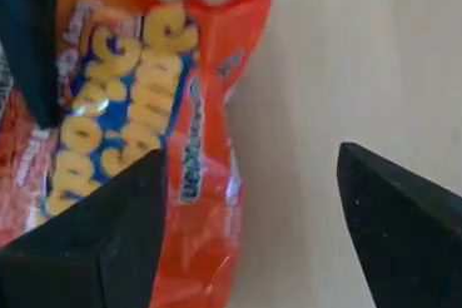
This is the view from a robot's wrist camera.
Q1. Operator check: the packet at [128, 114] left or right of TCP?
A1. left

Q2. How much reach is still needed along the approach axis to get level with the packet at [128, 114]?
A2. 2.9 centimeters

